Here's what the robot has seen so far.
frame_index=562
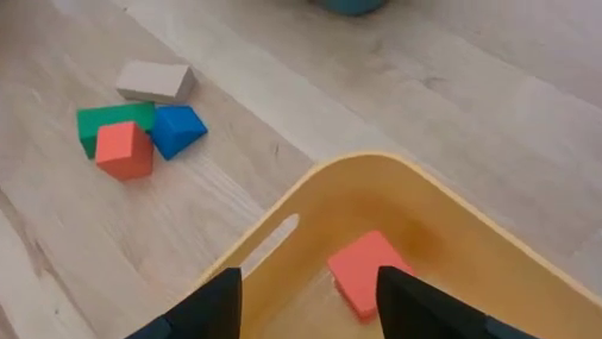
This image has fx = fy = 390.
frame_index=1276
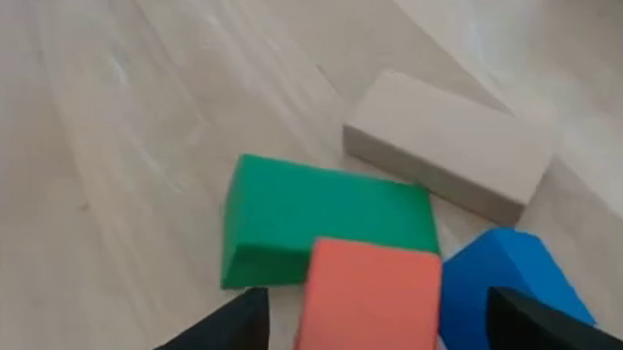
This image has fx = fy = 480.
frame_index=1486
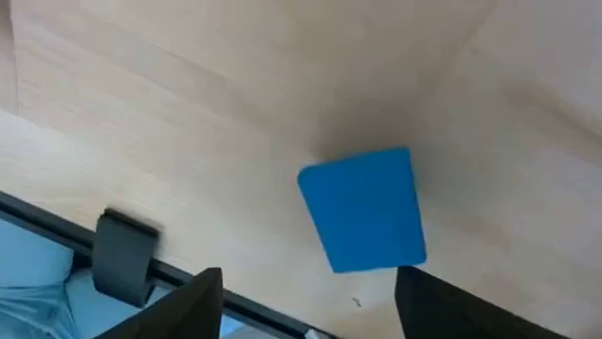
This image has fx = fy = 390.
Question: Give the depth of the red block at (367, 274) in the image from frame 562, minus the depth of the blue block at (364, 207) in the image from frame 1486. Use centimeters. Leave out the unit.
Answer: 8

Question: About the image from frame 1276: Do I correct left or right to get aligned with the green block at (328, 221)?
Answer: left

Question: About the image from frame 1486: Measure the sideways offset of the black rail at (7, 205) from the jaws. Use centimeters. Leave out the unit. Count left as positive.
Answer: 13

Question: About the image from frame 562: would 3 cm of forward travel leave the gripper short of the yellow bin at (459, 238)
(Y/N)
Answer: Y

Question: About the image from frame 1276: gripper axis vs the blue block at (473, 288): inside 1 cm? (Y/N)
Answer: N

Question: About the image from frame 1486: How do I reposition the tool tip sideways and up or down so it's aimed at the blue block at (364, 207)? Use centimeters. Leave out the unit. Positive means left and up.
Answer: -2, 2

